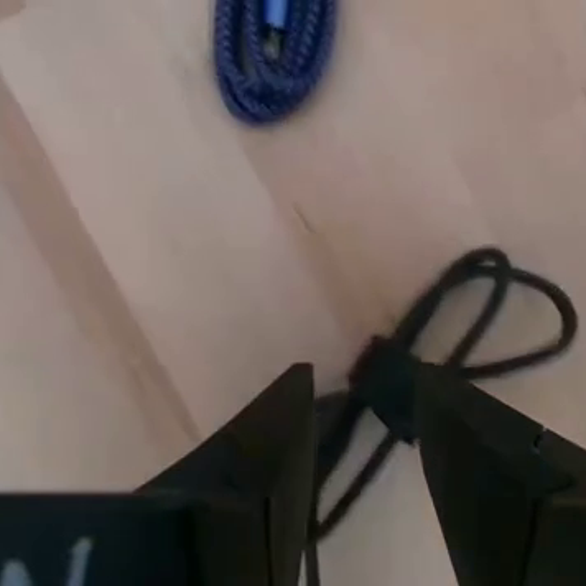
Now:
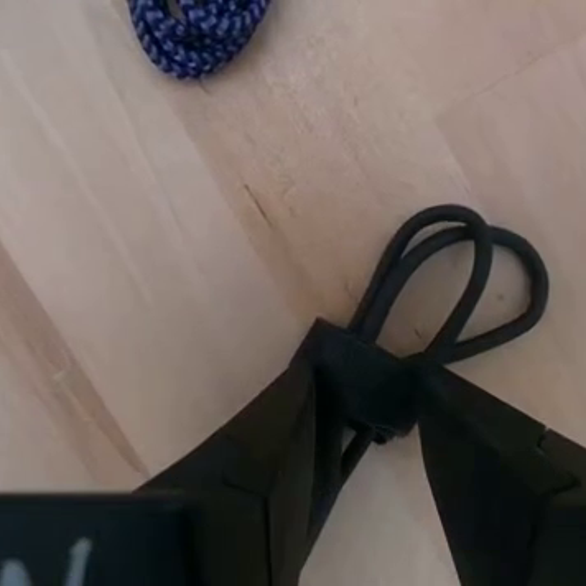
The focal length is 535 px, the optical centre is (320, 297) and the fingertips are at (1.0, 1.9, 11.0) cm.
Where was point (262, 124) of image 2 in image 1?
[314, 162]
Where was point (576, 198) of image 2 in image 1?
[571, 239]
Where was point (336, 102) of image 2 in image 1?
[375, 146]
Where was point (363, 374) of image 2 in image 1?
[389, 379]
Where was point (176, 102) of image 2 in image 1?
[246, 143]
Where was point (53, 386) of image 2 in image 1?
[130, 368]
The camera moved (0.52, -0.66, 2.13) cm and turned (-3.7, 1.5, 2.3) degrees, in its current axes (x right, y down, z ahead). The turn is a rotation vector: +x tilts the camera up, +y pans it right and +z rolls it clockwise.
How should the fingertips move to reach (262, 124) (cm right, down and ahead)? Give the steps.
Same point in image 1: (314, 162)
Lens distortion: small
Without the rotation = (314, 162) rotated by (3.7, -1.5, -2.3) degrees = (294, 125)
Shift in x = 294 - 262 = 32 px
Pixels from centre = 294 - 320 = -26 px
Depth = (focal length × move right - pixels from centre × move ahead) / shift = (535 × 0.52 - (-26) × 2.13) / 32 = (278.2 - (-55.38)) / 32 = 333.58 / 32 = 10.4 cm
Right of the camera = (x - centre x) × depth / focal length = (262 - 320) × 10.4 / 535 = -1.1 cm
Down from the camera = (y - centre y) × depth / focal length = (124 - 297) × 10.4 / 535 = -3.4 cm
Offset = (right, down, depth) - fingertips = (-1.1, -3.4, 10.4) - (1.0, 1.9, 11.0) = (-2.1, -5.3, -0.6) cm
If I closed now, would that point be between the fingertips? no
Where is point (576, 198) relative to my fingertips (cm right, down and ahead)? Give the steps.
Same point in image 1: (571, 239)
Lens distortion: small
Without the rotation = (571, 239) rotated by (3.7, -1.5, -2.3) degrees = (553, 195)
Shift in x = 553 - 576 = -23 px
Pixels from centre = 553 - 320 = 233 px
Depth = (focal length × move right - pixels from centre × move ahead) / shift = (535 × 0.52 - 233 × 2.13) / (-23) = (278.2 - 496.29) / (-23) = -218.09 / (-23) = 9.5 cm
Right of the camera = (x - centre x) × depth / focal length = (576 - 320) × 9.5 / 535 = 4.5 cm
Down from the camera = (y - centre y) × depth / focal length = (198 - 297) × 9.5 / 535 = -1.8 cm
Offset = (right, down, depth) - fingertips = (4.5, -1.8, 9.5) - (1.0, 1.9, 11.0) = (3.5, -3.7, -1.5) cm
If I closed now, would that point be between the fingertips? no
